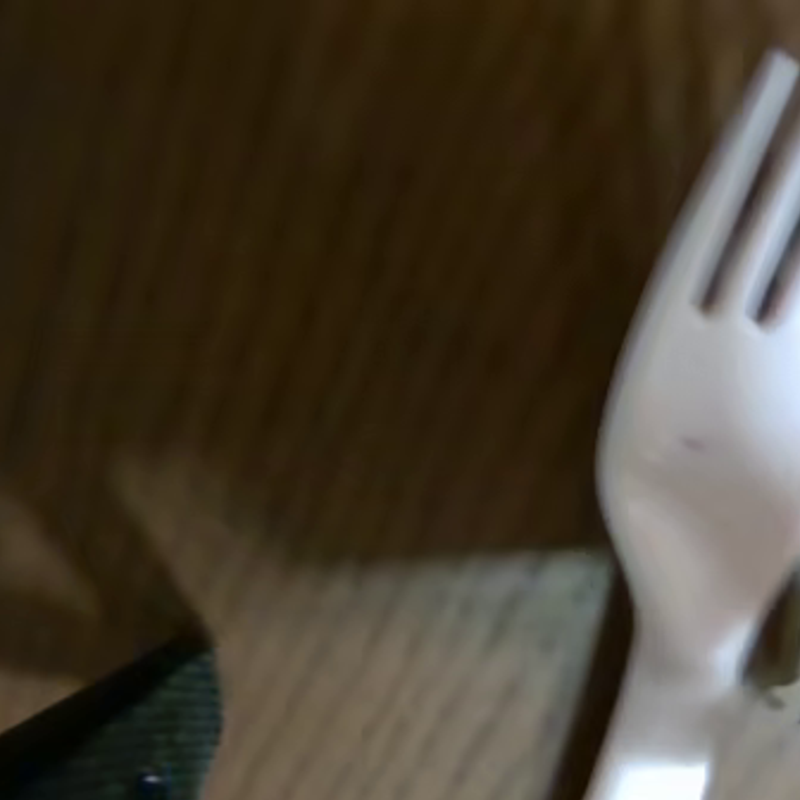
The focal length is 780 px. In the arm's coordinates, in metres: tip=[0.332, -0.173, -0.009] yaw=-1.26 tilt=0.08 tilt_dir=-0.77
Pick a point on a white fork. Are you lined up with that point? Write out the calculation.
White fork: pixel (739, 394)
Where the gripper would land: (503, 686)
Offset right in the image: about 0.025 m
Offset up in the image: about 0.040 m
Image right, in the arm's axes = (cos(yaw), sin(yaw)) = (cos(-1.26), sin(-1.26)) = (0.306, -0.952)
Image up, in the arm's axes = (-sin(yaw), cos(yaw)) = (0.952, 0.306)
Move = offset right * image right + offset up * image up = 0.025 * (0.306, -0.952) + 0.040 * (0.952, 0.306) = (0.046, -0.012) m
Goal = tip + move = (0.332, -0.173) + (0.046, -0.012) = (0.378, -0.185) m
Distance to move = sqrt(0.046^2 + (-0.012)^2) = 0.048 m
Lined up (within 0.02 m)? 0.048 >= 0.02, so no
